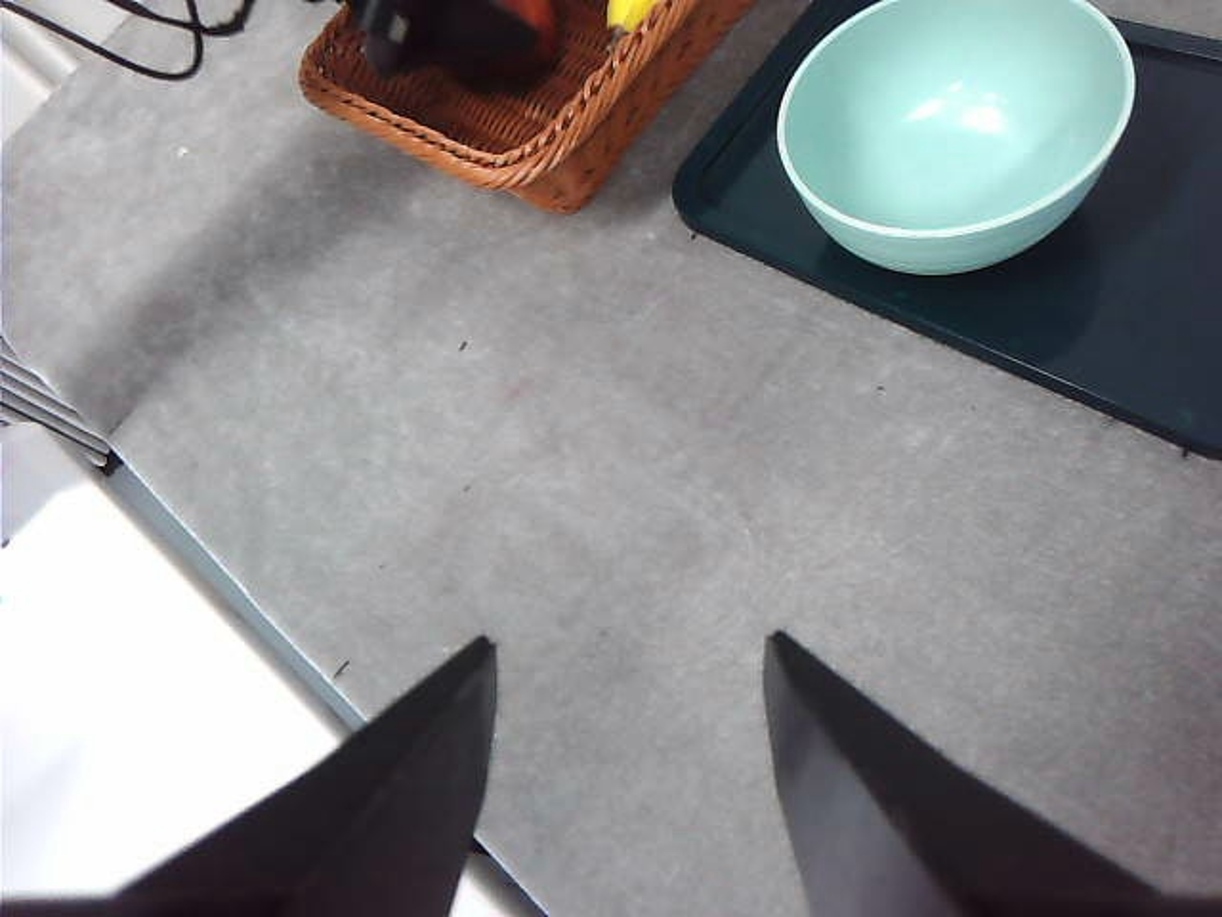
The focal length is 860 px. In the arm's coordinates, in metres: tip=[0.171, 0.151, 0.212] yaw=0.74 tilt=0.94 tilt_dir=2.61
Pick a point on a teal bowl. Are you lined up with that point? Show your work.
Teal bowl: at (948, 128)
Where the gripper would land if it went straight down: (842, 822)
Error right in the picture: about 0.078 m
Error up in the picture: about 0.270 m
Picture right, in the arm's axes = (cos(yaw), sin(yaw)) = (cos(0.74), sin(0.74)) = (0.738, 0.674)
Picture up, in the arm's axes = (-sin(yaw), cos(yaw)) = (-0.674, 0.738)
Move = error right * picture right + error up * picture up = 0.078 * (0.738, 0.674) + 0.270 * (-0.674, 0.738) = (-0.124, 0.252) m
Goal = tip + move = (0.171, 0.151) + (-0.124, 0.252) = (0.047, 0.403) m
Length of the move = sqrt((-0.124)^2 + 0.252^2) = 0.281 m
Lined up (within 0.02 m)? 0.281 >= 0.02, so no
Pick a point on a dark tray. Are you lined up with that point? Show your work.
Dark tray: at (1104, 314)
Where the gripper would land if it went straight down: (842, 822)
Error right in the picture: about 0.115 m
Error up in the picture: about 0.169 m
Picture right, in the arm's axes = (cos(yaw), sin(yaw)) = (cos(0.74), sin(0.74)) = (0.738, 0.674)
Picture up, in the arm's axes = (-sin(yaw), cos(yaw)) = (-0.674, 0.738)
Move = error right * picture right + error up * picture up = 0.115 * (0.738, 0.674) + 0.169 * (-0.674, 0.738) = (-0.029, 0.202) m
Goal = tip + move = (0.171, 0.151) + (-0.029, 0.202) = (0.142, 0.353) m
Length of the move = sqrt((-0.029)^2 + 0.202^2) = 0.204 m
Lined up (within 0.02 m)? 0.204 >= 0.02, so no
